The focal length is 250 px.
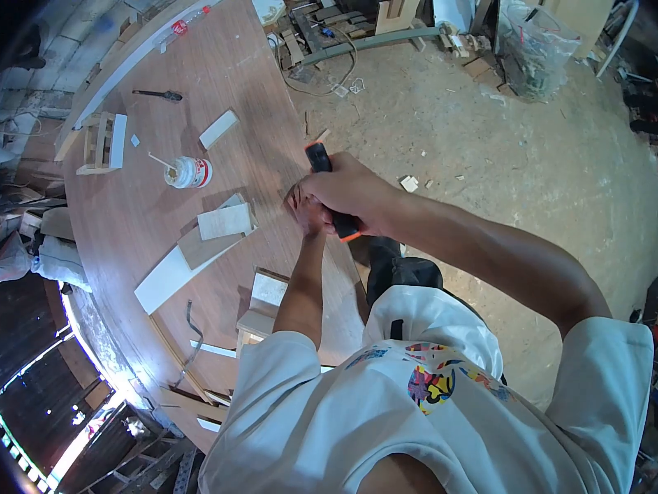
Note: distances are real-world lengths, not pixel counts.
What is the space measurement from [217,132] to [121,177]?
48.7cm

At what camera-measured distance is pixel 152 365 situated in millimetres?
829

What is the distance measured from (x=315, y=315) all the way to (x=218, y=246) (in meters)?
0.37

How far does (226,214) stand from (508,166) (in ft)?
4.95

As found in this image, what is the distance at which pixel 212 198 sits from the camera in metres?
0.64

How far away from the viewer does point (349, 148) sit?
1.28 meters

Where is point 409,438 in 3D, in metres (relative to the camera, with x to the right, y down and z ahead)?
(0.061, 0.149, 0.147)

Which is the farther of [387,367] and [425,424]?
[387,367]

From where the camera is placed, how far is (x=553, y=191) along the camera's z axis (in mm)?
1179

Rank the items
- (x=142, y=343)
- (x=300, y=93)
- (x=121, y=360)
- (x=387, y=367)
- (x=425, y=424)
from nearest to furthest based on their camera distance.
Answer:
(x=425, y=424)
(x=387, y=367)
(x=142, y=343)
(x=300, y=93)
(x=121, y=360)

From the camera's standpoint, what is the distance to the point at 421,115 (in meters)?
1.19

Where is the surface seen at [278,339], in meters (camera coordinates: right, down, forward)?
(-0.070, 0.126, 0.328)

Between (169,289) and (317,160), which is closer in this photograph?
(317,160)

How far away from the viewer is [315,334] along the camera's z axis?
37.6cm

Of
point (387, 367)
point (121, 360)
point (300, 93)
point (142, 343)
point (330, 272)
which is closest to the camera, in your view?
point (387, 367)

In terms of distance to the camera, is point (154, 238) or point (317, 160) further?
point (154, 238)

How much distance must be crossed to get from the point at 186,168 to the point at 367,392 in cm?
58.1

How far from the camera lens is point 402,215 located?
0.21 m

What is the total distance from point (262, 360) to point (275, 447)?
0.13 meters

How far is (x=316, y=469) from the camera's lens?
0.15 meters

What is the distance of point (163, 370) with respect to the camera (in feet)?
2.68

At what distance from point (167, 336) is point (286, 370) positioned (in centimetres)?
76.0

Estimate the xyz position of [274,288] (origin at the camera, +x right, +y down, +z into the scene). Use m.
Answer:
(-0.145, 0.110, 0.654)
